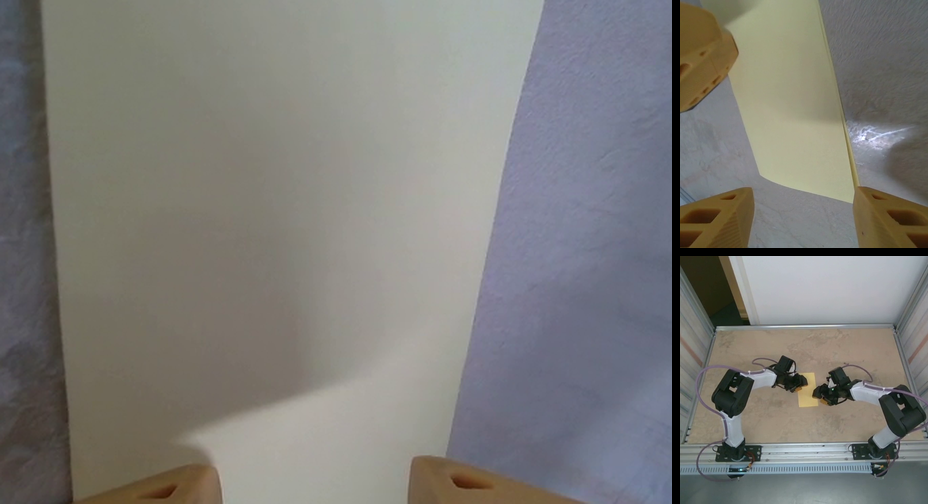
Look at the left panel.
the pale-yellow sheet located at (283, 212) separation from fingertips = 48 millimeters.
